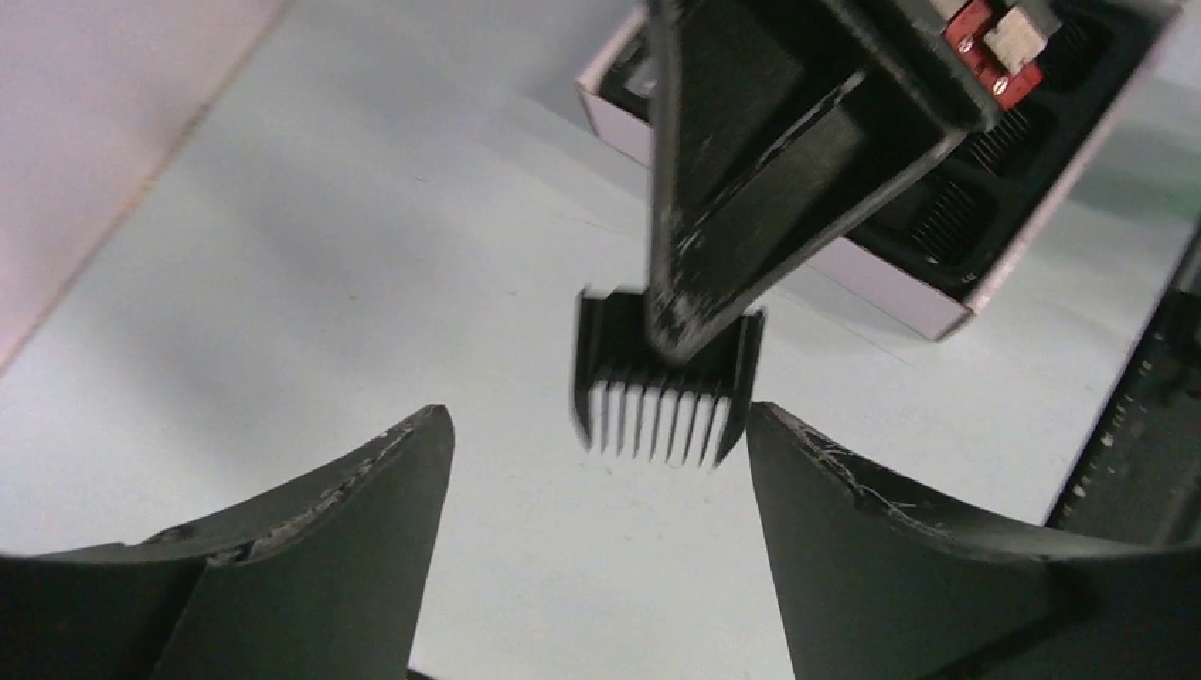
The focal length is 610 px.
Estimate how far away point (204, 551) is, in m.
0.062
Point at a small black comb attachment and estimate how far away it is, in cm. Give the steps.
Position in the image: (698, 386)
Edge pixels: (576, 366), (751, 393)
Size in the image = sqrt((751 - 576)^2 + (393 - 366)^2) = 177 px
Actual size: about 4.7 cm
Distance = focal length * actual size / size in the image = 610 * 4.7 / 177 = 16.2 cm
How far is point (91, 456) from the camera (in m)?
0.466
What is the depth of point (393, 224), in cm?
46.7
